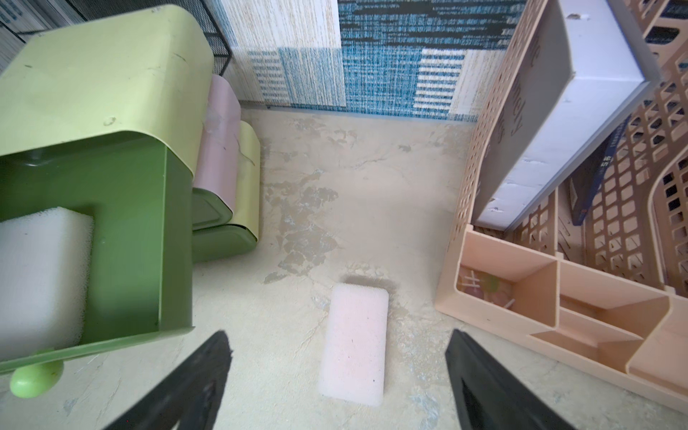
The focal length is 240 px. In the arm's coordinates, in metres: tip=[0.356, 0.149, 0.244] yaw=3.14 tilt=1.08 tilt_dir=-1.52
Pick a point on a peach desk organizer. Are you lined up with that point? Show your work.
Peach desk organizer: at (605, 288)
Where the gripper would land, going straight down: (356, 380)
Offset right in the picture ~ 0.241 m
Offset up in the picture ~ 0.067 m
Picture right, in the arm's axes = (cos(yaw), sin(yaw)) = (cos(3.14), sin(3.14)) = (-1.000, 0.002)
Picture up, in the arm's axes = (-sin(yaw), cos(yaw)) = (-0.002, -1.000)
Move = offset right * picture right + offset up * picture up = 0.241 * (-1.000, 0.002) + 0.067 * (-0.002, -1.000) = (-0.241, -0.067) m
Target = tip + move = (0.356, 0.149) + (-0.241, -0.067) = (0.115, 0.082) m
Length of the move = sqrt((-0.241)**2 + (-0.067)**2) = 0.250 m
Lined up (within 0.02 m)? 0.250 >= 0.02, so no
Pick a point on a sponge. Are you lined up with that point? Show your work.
Sponge: at (61, 262)
Where the gripper would land, going straight down: (356, 380)
Offset right in the picture ~ -0.242 m
Offset up in the picture ~ 0.070 m
Picture right, in the arm's axes = (cos(yaw), sin(yaw)) = (cos(3.14), sin(3.14)) = (-1.000, 0.002)
Picture up, in the arm's axes = (-sin(yaw), cos(yaw)) = (-0.002, -1.000)
Move = offset right * picture right + offset up * picture up = -0.242 * (-1.000, 0.002) + 0.070 * (-0.002, -1.000) = (0.242, -0.070) m
Target = tip + move = (0.356, 0.149) + (0.242, -0.070) = (0.598, 0.079) m
Length of the move = sqrt(0.242**2 + (-0.070)**2) = 0.252 m
Lined up (within 0.02 m)? 0.252 >= 0.02, so no
